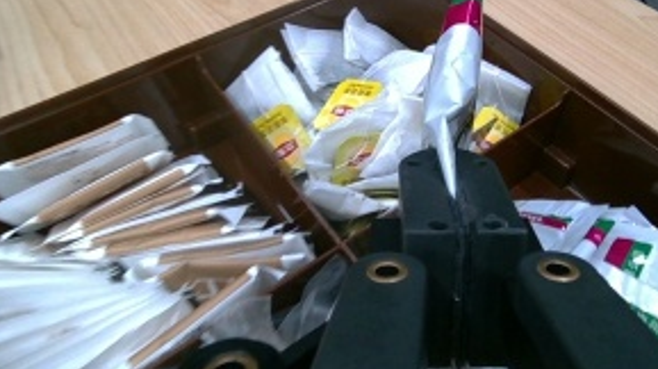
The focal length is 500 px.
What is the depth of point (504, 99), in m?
0.24
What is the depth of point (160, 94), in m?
0.23
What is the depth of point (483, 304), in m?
0.08
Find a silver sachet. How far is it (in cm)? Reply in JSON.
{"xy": [458, 42], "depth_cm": 13.1}
